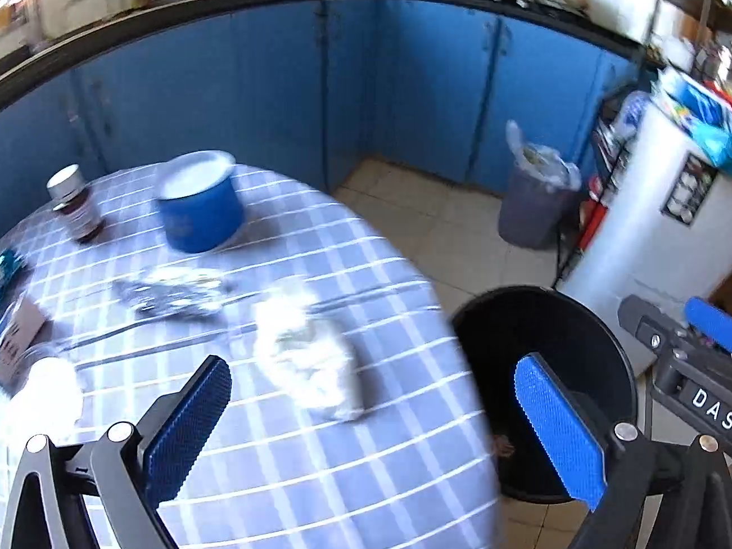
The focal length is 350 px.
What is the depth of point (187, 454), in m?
0.073
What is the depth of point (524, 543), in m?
0.527
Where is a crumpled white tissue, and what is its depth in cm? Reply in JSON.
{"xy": [311, 354], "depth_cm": 18.0}
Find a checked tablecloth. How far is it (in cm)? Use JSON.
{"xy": [289, 494], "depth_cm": 14.5}
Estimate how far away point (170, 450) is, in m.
0.066
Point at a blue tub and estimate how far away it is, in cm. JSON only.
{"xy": [199, 202], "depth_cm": 23.0}
